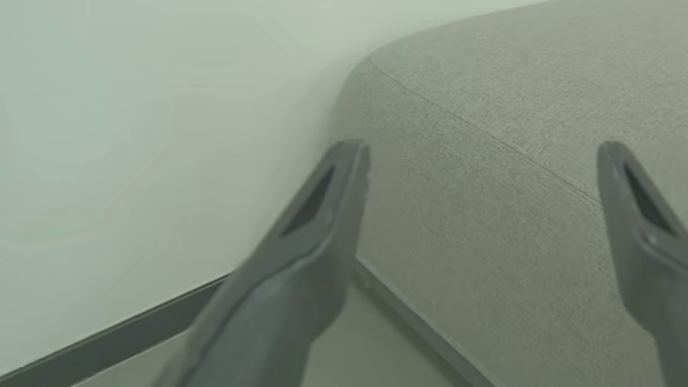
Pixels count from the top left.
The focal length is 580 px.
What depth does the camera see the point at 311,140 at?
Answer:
712 millimeters
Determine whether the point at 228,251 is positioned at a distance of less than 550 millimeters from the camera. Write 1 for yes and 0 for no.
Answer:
0
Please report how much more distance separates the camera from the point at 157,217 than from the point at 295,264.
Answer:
566 millimeters
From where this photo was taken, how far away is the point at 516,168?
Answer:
446 millimeters
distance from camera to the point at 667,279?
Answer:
76 millimeters
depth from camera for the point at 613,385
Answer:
402 millimeters
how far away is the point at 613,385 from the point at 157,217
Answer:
475 millimeters
